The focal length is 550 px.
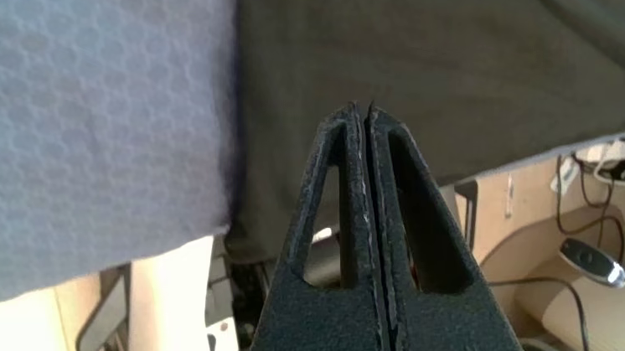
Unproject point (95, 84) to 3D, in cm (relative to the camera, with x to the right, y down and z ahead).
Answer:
(-6.3, -2.6, 15.7)

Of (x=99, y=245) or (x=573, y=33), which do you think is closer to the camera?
(x=99, y=245)

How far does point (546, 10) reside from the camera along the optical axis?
228 millimetres

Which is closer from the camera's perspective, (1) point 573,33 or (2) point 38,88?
(2) point 38,88

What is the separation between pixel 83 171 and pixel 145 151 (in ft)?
0.07

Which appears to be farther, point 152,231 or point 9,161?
point 152,231

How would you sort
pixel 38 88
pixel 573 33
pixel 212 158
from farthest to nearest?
pixel 573 33 → pixel 212 158 → pixel 38 88

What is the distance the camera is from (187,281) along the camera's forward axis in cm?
60.5

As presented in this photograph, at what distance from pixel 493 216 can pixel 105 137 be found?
1088 millimetres

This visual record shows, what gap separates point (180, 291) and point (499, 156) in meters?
0.43

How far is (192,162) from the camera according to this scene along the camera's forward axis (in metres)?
0.19

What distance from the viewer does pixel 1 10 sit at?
13.5 centimetres

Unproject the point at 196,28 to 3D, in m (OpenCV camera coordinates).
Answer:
(-0.035, -0.044, 0.163)

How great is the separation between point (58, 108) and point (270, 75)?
0.210ft

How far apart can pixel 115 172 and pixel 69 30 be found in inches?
2.00

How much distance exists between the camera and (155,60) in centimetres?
16.2

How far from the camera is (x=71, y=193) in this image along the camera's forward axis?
0.18 meters

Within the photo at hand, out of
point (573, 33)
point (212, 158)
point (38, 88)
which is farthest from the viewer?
point (573, 33)

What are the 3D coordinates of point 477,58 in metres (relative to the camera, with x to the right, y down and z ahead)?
(0.068, -0.048, 0.221)

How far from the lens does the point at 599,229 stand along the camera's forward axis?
4.450 ft

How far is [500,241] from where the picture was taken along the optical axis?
118.5 cm

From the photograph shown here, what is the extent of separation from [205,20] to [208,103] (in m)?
0.03

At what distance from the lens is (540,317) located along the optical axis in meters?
1.24
